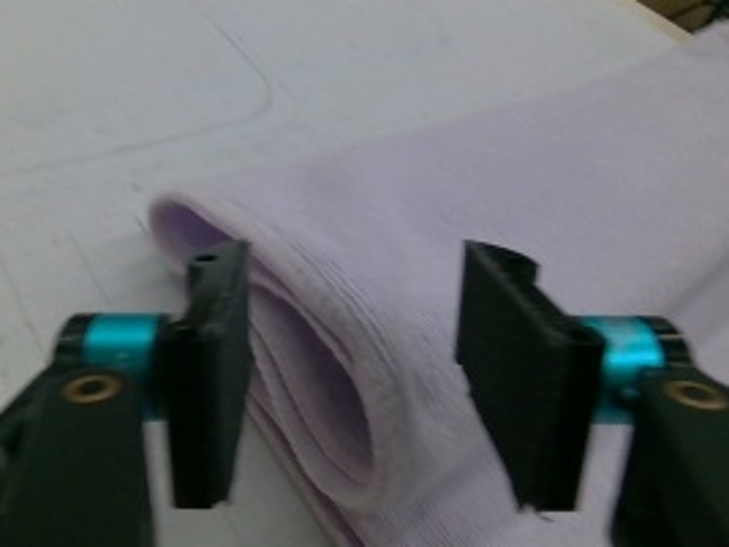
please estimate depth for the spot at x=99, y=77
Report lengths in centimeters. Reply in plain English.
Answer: The spot at x=99, y=77 lies at roughly 20.9 cm from the camera.
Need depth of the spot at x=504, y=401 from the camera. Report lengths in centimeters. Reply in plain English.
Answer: From the lens, the spot at x=504, y=401 is about 8.8 cm away.
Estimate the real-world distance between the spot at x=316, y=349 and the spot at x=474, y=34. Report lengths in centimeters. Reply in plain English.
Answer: Measured in 3D, the distance from the spot at x=316, y=349 to the spot at x=474, y=34 is 27.2 cm.
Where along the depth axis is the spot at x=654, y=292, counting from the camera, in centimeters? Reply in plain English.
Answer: Seen from the camera, the spot at x=654, y=292 lies at a depth of 20.1 cm.
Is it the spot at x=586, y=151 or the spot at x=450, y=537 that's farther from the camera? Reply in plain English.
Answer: Given the spot at x=586, y=151 and the spot at x=450, y=537, the farther one from the lens is the spot at x=586, y=151.
